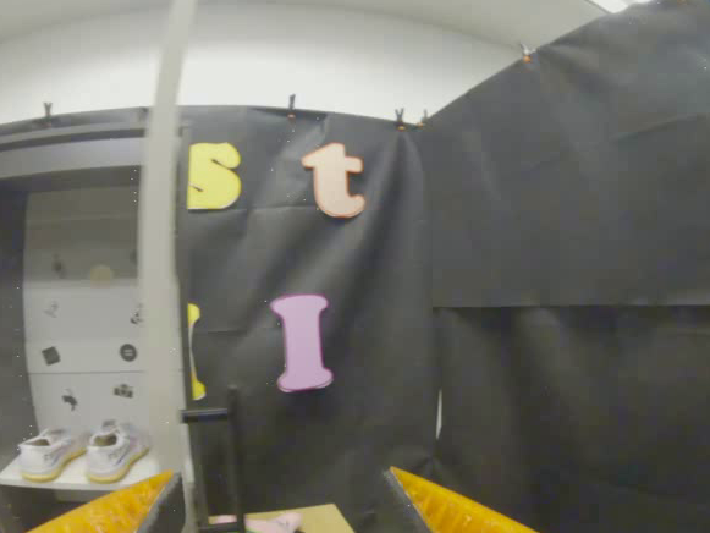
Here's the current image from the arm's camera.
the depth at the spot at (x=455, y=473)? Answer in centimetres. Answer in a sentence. From where the picture was taken, the spot at (x=455, y=473) is about 111.2 centimetres away.
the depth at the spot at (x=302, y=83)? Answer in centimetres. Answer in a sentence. From where the picture was taken, the spot at (x=302, y=83) is about 126.9 centimetres away.
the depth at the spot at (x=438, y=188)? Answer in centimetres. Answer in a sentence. From where the picture was taken, the spot at (x=438, y=188) is about 127.0 centimetres away.
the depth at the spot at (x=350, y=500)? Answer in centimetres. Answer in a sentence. From where the picture was taken, the spot at (x=350, y=500) is about 110.7 centimetres away.
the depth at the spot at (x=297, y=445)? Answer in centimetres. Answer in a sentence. From where the picture was taken, the spot at (x=297, y=445) is about 107.3 centimetres away.
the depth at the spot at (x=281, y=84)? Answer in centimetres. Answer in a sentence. From where the picture was taken, the spot at (x=281, y=84) is about 124.2 centimetres away.
